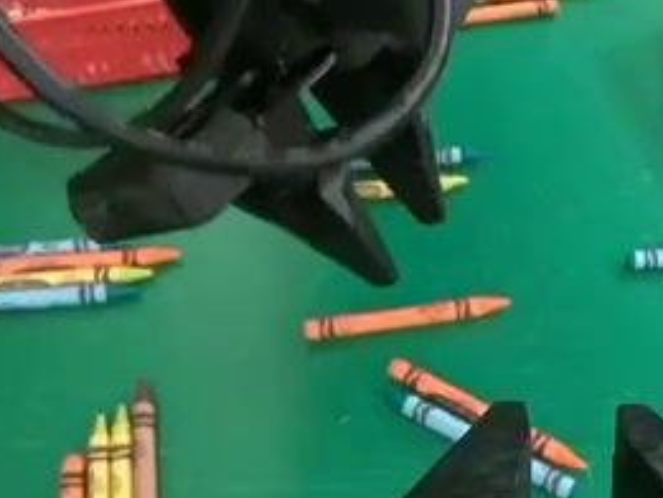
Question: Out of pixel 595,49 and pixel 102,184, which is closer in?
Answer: Pixel 102,184.

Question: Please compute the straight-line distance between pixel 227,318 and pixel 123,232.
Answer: 139 mm.

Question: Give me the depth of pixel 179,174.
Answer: 227 mm.

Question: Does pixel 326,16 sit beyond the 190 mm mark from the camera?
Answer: Yes.

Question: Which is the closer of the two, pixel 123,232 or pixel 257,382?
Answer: Pixel 123,232.

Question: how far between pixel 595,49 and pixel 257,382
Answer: 274 mm.

